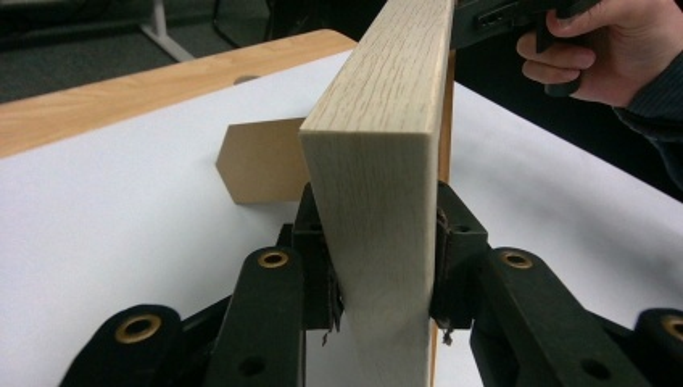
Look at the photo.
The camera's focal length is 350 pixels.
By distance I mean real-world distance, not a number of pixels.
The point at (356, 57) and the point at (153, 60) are 173 centimeters apart.
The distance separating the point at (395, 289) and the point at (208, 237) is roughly 20 centimeters.
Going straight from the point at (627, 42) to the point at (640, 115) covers 7 centimeters.
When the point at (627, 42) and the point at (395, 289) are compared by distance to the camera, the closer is the point at (395, 289).
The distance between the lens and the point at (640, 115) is 28 centimeters.
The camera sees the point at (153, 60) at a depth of 151 centimeters.
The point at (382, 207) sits 7 centimeters from the camera.
